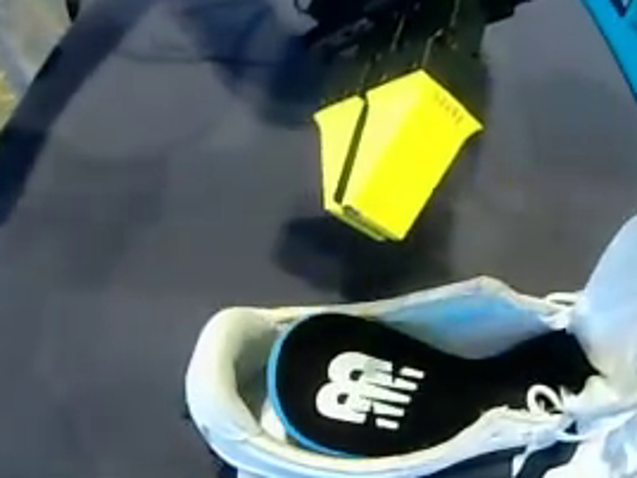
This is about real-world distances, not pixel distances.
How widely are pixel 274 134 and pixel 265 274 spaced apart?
0.423 feet

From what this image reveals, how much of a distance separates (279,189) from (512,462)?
0.804ft

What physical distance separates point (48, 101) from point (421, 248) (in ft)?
1.292

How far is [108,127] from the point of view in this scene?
1.356 ft

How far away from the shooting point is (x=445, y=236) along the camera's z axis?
337 mm

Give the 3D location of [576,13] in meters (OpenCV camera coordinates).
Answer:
(0.310, -0.302, 0.532)

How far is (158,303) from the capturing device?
31.5 centimetres

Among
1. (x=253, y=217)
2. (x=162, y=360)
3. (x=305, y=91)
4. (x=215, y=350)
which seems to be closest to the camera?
(x=215, y=350)

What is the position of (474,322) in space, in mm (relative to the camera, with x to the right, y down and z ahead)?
(67, 35, 206)

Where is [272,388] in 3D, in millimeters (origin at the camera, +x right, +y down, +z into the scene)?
(-18, 54, 176)

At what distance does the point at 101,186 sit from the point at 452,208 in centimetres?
27.1

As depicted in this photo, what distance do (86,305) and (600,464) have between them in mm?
327

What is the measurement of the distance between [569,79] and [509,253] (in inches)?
9.52

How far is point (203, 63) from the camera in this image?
457mm

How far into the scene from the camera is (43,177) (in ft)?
1.266

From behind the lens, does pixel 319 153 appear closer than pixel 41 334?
No

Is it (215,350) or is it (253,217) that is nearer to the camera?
(215,350)

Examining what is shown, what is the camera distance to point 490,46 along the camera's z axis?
18.51 inches

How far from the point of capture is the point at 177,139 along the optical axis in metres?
0.398

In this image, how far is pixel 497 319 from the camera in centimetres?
20.2

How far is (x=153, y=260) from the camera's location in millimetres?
333

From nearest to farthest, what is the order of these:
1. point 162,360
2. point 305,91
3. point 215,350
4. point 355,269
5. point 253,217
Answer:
point 215,350 < point 162,360 < point 355,269 < point 253,217 < point 305,91

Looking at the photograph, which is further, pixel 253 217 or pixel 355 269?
pixel 253 217
